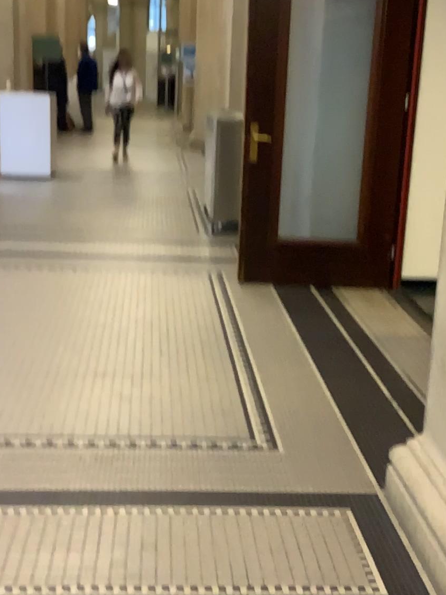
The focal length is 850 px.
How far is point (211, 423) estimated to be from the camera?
346cm

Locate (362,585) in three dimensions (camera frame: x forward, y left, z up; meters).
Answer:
(2.49, -0.40, -0.83)

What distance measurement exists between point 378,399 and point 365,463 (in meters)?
0.52

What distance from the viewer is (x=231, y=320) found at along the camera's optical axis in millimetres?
4502

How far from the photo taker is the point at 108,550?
2.61 m

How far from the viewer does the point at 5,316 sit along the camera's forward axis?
4.44 m

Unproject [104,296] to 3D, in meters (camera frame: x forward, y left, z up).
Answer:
(4.72, 0.66, 0.00)

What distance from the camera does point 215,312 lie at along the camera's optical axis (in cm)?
459

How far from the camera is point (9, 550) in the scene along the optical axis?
260 cm

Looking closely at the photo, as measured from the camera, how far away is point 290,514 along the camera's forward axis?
2.85 metres

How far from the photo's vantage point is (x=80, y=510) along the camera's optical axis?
2.81 meters

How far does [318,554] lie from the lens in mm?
2627

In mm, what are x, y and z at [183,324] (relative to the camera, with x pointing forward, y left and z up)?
(4414, 204, -139)
